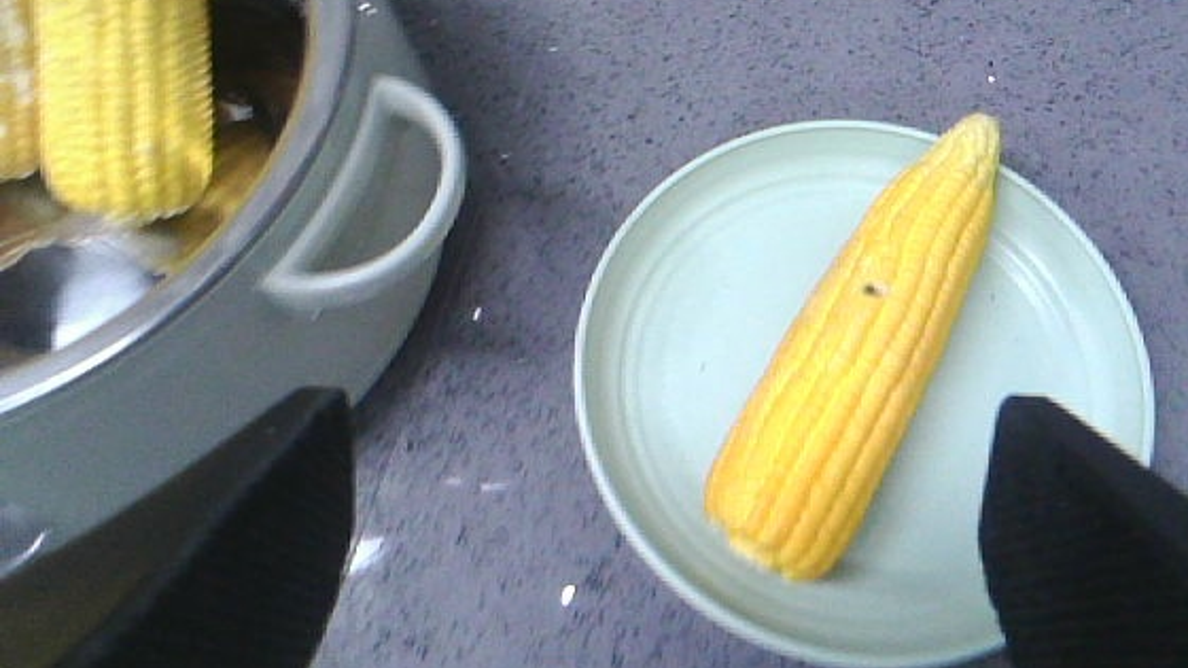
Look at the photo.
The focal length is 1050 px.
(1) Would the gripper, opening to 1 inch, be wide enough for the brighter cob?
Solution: nope
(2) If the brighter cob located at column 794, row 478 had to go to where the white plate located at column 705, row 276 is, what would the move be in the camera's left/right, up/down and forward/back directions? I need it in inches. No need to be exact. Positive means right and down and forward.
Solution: [-1, -2, +3]
